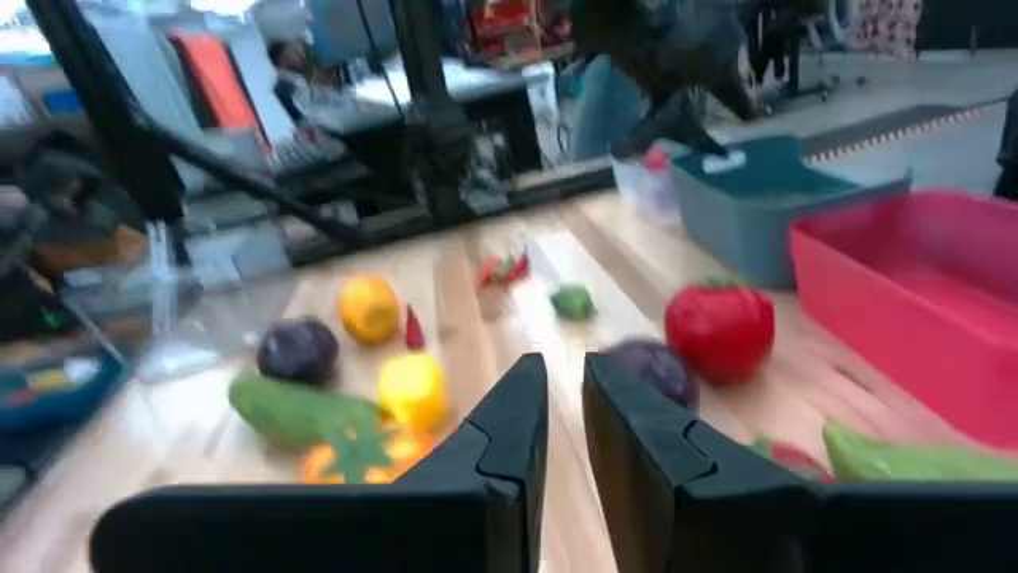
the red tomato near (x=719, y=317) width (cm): 6.4
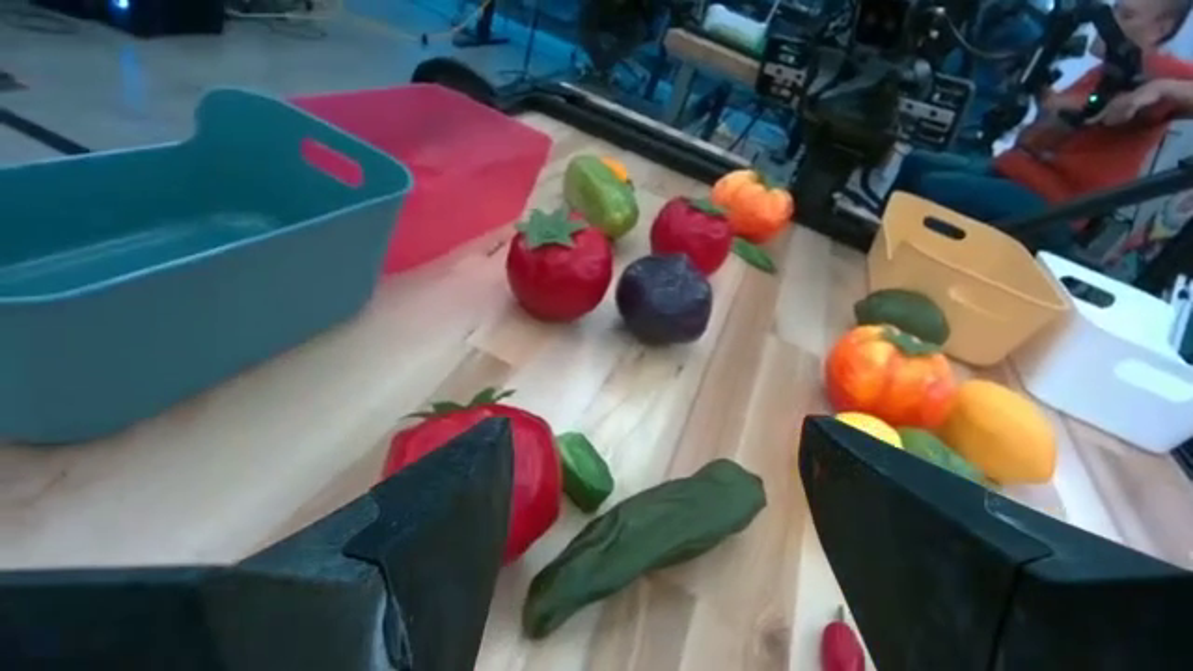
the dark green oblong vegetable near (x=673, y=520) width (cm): 2.8
